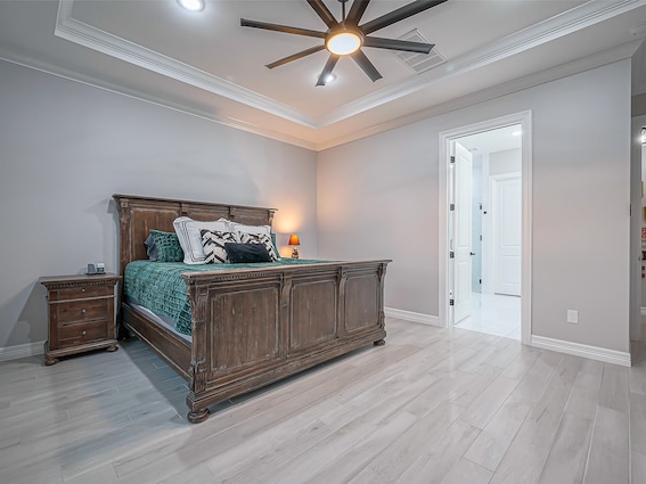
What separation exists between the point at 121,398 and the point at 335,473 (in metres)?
1.58

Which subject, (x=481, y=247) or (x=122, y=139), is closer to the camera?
(x=122, y=139)

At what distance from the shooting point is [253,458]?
1.49 metres

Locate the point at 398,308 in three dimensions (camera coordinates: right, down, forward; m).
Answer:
(1.06, 0.93, 4.23)

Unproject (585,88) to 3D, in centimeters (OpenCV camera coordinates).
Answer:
(244, -143, 276)

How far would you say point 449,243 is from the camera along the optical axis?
3.77 m

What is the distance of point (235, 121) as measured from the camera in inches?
169

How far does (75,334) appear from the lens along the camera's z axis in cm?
277

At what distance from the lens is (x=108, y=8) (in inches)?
95.4

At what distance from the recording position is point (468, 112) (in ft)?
11.6

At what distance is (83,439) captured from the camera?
5.41 feet

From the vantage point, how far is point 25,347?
9.35ft

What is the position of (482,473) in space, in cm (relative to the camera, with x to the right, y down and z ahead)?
(73, 105, 136)

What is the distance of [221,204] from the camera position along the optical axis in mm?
4080

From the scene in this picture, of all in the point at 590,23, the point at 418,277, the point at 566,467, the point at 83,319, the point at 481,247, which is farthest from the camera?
the point at 481,247

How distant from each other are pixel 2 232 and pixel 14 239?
9 centimetres

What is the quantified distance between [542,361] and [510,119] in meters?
2.45

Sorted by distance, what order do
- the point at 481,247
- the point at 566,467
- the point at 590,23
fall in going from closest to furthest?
the point at 566,467 → the point at 590,23 → the point at 481,247

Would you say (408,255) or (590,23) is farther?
(408,255)

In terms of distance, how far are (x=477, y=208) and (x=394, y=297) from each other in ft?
11.0

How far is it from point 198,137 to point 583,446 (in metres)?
4.54

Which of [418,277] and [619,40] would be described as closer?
[619,40]

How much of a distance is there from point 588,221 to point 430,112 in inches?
84.0
